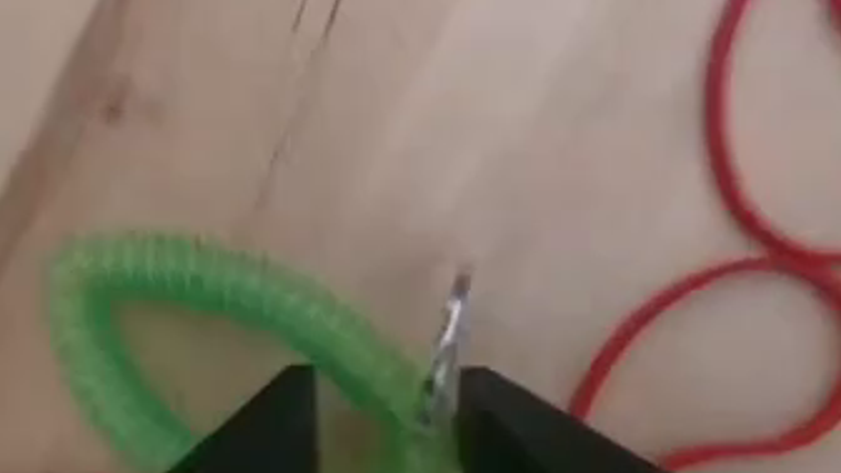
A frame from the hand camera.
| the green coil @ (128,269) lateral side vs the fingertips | left |
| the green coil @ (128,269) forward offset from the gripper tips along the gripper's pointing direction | 0.4 in |
